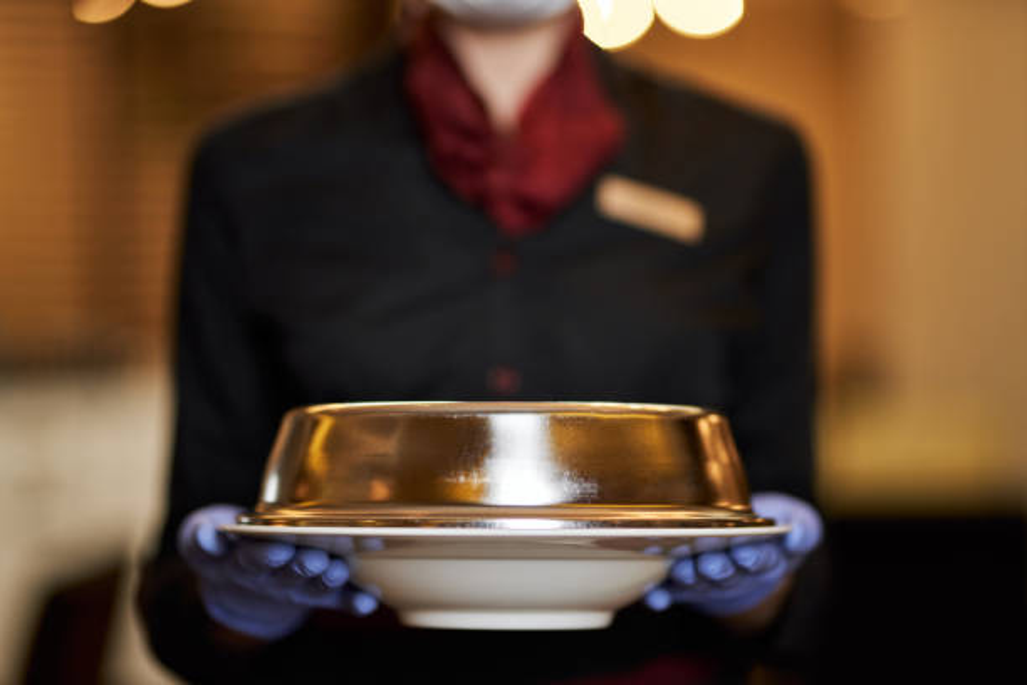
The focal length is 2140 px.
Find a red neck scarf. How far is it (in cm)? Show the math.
Pixel: (521, 155)
Edge pixels: (411, 103), (604, 163)
Size in the image = sqrt((604 - 411)^2 + (163 - 103)^2) = 202 px
Actual size ≈ 14.0 cm
Distance from the camera = focal length * actual size / size in the image = 2140 * 14.0 / 202 = 148.3 cm
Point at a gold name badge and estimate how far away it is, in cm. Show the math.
Pixel: (650, 209)
Edge pixels: (596, 188), (705, 229)
Size in the image = sqrt((705 - 596)^2 + (229 - 188)^2) = 116 px
Actual size ≈ 8.3 cm
Distance from the camera = focal length * actual size / size in the image = 2140 * 8.3 / 116 = 153.1 cm
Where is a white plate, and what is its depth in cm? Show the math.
Pixel: (509, 571)
Edge pixels: (227, 531), (786, 531)
Size in the image = 786 - 227 = 559 px
Actual size ≈ 26.2 cm
Distance from the camera = focal length * actual size / size in the image = 2140 * 26.2 / 559 = 100.3 cm
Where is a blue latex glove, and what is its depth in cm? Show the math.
Pixel: (262, 578)
Edge pixels: (178, 546), (368, 613)
Size in the image = sqrt((368 - 178)^2 + (613 - 546)^2) = 201 px
Actual size ≈ 10.0 cm
Distance from the camera = focal length * actual size / size in the image = 2140 * 10.0 / 201 = 106.5 cm
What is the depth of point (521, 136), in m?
1.476
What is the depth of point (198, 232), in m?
1.517
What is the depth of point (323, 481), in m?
1.008
